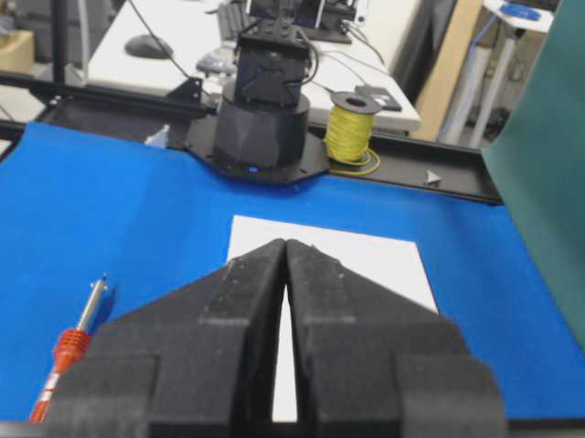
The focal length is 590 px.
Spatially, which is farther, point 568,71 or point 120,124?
point 120,124

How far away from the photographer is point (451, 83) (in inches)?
83.26

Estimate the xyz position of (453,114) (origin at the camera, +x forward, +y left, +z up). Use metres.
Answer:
(2.144, -0.595, 0.409)

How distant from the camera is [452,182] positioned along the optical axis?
2.473 ft

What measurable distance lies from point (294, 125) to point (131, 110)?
0.922 ft

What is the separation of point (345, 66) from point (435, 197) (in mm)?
603

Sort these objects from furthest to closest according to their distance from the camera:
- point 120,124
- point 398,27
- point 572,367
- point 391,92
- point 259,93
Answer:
point 398,27
point 391,92
point 120,124
point 259,93
point 572,367

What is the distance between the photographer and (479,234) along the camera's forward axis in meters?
0.649

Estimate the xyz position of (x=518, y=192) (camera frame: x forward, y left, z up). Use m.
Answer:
(0.661, -0.256, 0.040)

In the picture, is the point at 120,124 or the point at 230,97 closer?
the point at 230,97

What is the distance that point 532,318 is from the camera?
1.770ft

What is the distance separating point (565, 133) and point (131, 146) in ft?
1.511

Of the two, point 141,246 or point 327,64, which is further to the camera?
point 327,64

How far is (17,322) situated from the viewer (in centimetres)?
42.9

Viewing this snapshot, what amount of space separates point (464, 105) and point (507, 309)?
169.6 cm

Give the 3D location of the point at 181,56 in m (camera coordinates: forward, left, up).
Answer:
(1.069, 0.193, 0.309)

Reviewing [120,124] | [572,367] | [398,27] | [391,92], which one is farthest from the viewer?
[398,27]

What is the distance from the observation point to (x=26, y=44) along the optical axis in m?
2.690

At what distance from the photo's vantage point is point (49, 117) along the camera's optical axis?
764 millimetres

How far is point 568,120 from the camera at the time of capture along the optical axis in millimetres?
561

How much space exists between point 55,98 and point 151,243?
0.385 metres

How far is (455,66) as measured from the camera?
209.0 centimetres

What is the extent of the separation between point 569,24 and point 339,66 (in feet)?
2.266
